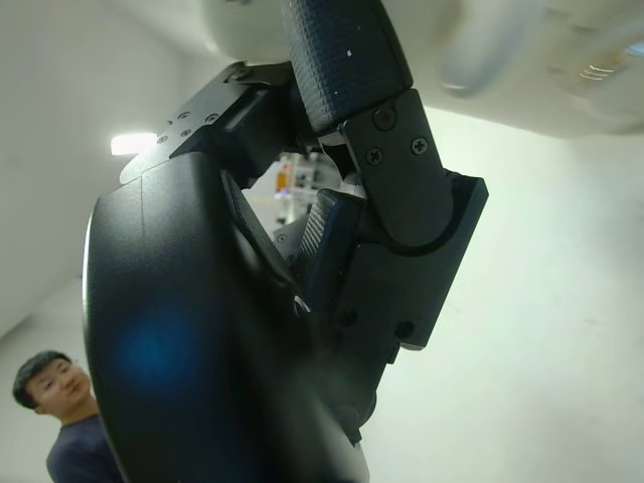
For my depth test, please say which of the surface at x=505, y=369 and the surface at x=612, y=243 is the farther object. surface at x=505, y=369
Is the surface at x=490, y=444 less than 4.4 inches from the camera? no
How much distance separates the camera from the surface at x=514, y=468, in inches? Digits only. 6.2
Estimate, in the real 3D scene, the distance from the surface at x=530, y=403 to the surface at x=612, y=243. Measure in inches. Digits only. 3.6
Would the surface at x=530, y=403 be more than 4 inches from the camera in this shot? yes
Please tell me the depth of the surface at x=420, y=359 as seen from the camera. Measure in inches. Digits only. 10.3
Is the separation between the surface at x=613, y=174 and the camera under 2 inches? no
